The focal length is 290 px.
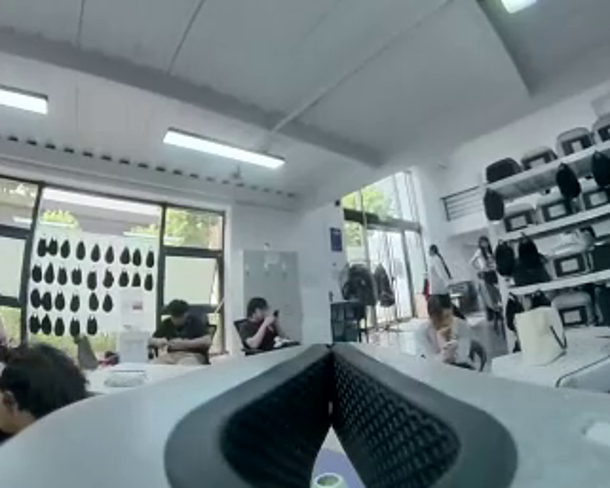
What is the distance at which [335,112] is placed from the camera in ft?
8.81

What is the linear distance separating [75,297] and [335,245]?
14.152ft

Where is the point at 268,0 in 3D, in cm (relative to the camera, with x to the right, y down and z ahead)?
(-26.6, -152.4, 143.8)

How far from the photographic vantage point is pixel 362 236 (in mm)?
5997

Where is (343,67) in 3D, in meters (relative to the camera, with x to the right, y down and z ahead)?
(0.292, -1.438, 2.054)

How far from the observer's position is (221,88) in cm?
225.3

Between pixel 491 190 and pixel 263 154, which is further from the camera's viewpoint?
pixel 263 154

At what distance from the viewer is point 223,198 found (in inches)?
172.26

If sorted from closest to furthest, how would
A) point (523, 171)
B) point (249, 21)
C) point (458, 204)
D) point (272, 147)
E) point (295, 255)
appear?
1. point (249, 21)
2. point (523, 171)
3. point (272, 147)
4. point (295, 255)
5. point (458, 204)

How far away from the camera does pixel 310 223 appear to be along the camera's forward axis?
5378mm

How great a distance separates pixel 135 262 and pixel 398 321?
5.05 m

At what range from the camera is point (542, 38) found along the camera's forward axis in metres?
1.53

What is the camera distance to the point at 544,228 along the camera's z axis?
1705 millimetres

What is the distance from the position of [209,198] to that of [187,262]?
1031mm

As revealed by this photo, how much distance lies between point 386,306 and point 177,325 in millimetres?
4088

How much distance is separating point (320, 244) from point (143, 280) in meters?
3.02

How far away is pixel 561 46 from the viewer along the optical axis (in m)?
1.56

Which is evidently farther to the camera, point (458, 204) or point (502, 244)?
point (458, 204)

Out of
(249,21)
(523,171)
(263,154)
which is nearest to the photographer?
(249,21)

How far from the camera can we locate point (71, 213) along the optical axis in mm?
3336

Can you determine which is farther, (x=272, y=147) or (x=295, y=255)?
(x=295, y=255)

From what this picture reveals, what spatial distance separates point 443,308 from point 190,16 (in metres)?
2.63

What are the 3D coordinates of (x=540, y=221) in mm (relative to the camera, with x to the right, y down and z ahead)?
(1796, -124, 1789)
